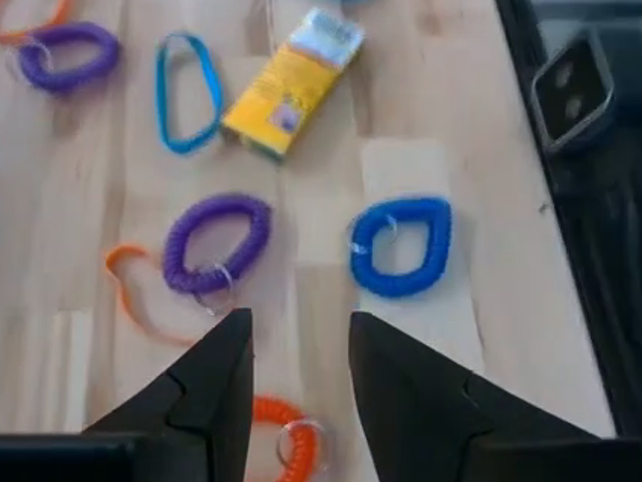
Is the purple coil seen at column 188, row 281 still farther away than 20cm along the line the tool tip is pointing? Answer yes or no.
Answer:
No
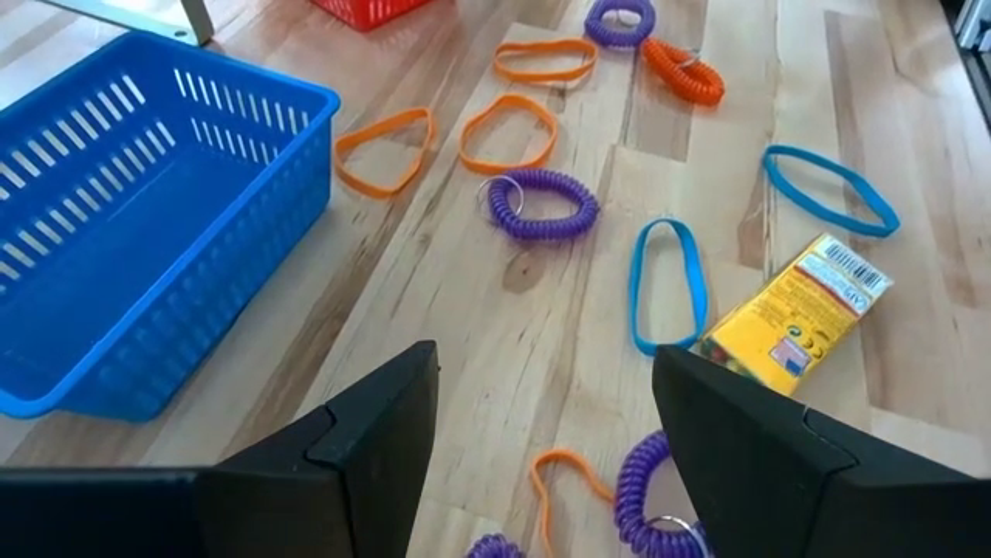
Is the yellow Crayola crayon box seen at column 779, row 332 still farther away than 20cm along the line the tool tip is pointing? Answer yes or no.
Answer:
No
